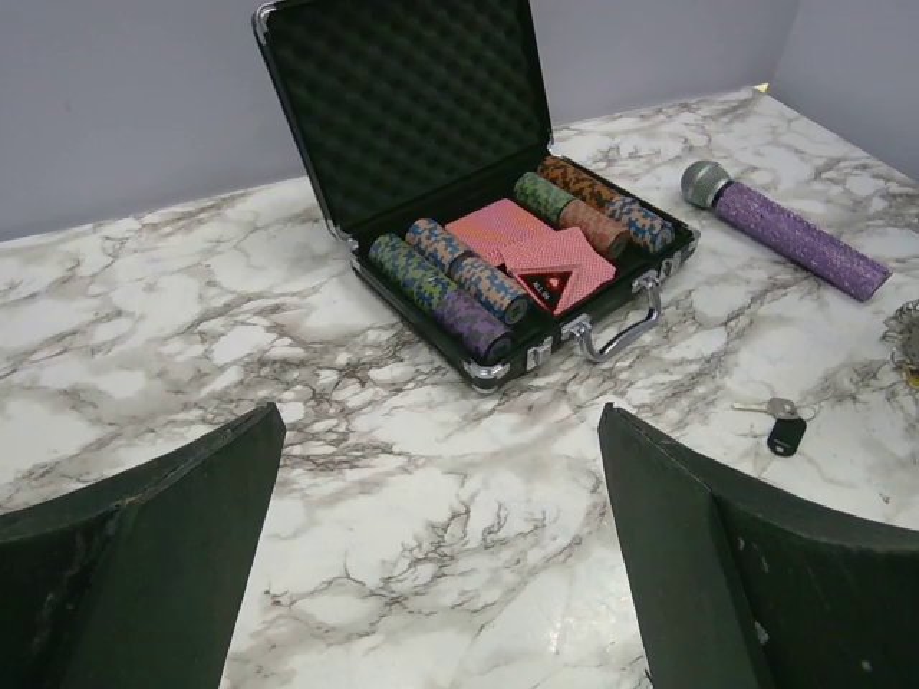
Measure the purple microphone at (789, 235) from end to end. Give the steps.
Real span ≈ 23.3 cm
Edges: (685, 171), (875, 289)
Span in the image = √((875 - 685)² + (289 - 171)²) = 224 px
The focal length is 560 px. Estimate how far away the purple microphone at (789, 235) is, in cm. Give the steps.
Depth = focal length · real span / span in the image = 560 · 23.3 / 224 = 58.2 cm
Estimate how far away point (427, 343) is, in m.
0.52
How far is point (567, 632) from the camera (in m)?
0.36
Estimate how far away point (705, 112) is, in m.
0.83
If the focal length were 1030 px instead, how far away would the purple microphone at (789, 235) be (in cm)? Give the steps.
Depth = focal length · real span / span in the image = 1030 · 23.3 / 224 = 107.1 cm
